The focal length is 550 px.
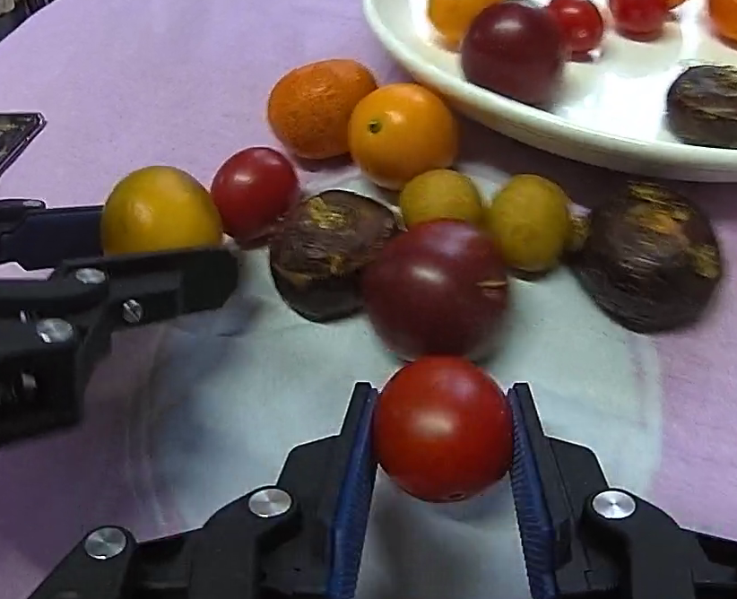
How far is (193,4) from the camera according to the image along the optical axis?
33.3 centimetres

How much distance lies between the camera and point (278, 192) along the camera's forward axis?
0.180 metres

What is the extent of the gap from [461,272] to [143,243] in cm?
8.7

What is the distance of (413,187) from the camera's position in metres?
0.171

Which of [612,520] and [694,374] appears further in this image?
[694,374]

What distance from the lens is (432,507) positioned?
0.131 meters

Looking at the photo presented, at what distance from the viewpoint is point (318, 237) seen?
0.162m

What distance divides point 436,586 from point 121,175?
0.705ft

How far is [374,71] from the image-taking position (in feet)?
0.799

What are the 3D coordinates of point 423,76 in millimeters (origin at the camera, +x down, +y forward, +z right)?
(-75, 175, 17)

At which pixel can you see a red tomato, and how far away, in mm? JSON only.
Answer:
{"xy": [443, 428], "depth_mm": 103}

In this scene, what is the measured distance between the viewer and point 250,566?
6.7 centimetres

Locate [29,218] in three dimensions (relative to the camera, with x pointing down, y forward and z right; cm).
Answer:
(-2.3, 14.7, -10.7)

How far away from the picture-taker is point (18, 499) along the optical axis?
15.2 cm

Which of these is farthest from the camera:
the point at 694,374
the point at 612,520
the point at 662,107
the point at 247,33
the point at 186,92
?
the point at 247,33

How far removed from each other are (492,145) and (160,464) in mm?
161

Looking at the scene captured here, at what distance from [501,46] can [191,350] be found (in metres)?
0.147

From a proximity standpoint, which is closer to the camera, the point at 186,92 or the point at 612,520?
the point at 612,520
